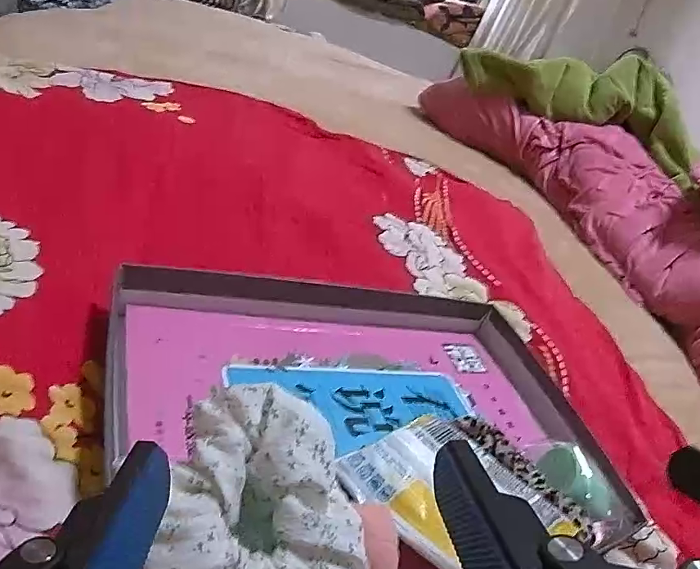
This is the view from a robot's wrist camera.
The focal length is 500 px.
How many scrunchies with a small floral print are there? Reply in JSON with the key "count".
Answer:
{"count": 1}
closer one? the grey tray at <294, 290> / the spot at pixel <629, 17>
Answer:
grey tray at <294, 290>
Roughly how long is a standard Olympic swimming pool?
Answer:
A standard Olympic swimming pool is 50 metres long.
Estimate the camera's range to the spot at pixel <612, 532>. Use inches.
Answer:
9.8
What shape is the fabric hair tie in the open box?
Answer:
A puffy, gathered ring
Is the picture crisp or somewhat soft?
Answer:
The picture is somewhat soft, with fine details smeared.
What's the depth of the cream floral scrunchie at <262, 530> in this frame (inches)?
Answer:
6.3
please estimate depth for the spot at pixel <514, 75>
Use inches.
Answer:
40.3
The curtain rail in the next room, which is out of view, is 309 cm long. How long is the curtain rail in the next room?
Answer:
The curtain rail in the next room is 309 cm long.
